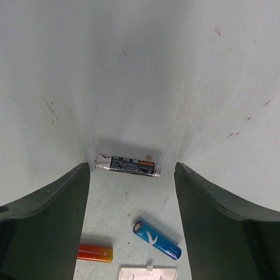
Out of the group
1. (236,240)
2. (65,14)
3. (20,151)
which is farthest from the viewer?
(20,151)

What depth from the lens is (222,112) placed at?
0.150 meters

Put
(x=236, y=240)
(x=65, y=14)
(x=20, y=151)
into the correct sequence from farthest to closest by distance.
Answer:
1. (x=20, y=151)
2. (x=65, y=14)
3. (x=236, y=240)

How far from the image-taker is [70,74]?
0.433 ft

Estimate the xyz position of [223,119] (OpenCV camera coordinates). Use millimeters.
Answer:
(55, -14, 152)

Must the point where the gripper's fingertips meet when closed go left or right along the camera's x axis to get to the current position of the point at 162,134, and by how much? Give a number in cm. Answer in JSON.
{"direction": "right", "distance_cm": 2.1}

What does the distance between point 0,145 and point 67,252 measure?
84 mm

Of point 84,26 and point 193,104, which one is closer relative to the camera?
point 84,26

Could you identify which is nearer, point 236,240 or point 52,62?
point 236,240

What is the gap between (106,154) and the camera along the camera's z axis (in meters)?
0.151

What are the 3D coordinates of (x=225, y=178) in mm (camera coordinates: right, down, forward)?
(62, 28, 167)

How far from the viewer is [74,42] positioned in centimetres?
12.7

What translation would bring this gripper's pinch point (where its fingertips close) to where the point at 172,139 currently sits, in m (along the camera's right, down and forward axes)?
(0.027, -0.018, 0.003)

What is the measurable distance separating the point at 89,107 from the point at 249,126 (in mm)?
107

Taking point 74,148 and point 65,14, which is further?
point 74,148

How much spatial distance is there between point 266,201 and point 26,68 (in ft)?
0.631

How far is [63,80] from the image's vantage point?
132 mm

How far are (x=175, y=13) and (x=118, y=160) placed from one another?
0.302 ft

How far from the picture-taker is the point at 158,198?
0.167 metres

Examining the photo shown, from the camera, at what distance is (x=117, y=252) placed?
7.05 inches

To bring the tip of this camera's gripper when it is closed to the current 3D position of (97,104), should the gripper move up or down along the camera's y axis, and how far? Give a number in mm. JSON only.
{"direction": "up", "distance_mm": 39}

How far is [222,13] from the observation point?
13.0 cm

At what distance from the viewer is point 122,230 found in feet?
0.566

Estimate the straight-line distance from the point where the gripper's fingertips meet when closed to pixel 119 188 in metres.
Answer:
0.022

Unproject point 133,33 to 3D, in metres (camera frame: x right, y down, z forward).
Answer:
(-0.004, -0.060, 0.128)

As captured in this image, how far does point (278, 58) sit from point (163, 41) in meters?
0.073

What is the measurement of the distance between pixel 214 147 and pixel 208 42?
0.068m
